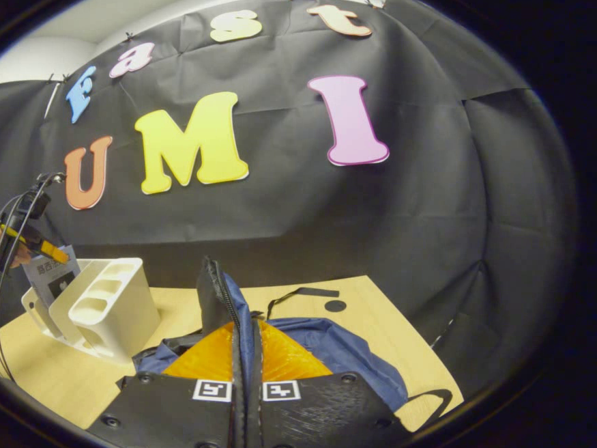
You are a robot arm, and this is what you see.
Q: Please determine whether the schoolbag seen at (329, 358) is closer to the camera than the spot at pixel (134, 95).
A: yes
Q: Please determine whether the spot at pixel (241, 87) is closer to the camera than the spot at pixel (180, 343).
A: no
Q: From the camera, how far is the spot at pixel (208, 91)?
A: 51.3 centimeters
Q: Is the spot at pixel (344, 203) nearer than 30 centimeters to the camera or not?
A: no
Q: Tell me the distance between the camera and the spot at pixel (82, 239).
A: 53.9 centimeters
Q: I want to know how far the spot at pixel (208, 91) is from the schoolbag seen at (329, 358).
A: 81.5 centimeters
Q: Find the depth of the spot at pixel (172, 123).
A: 51.8 centimeters
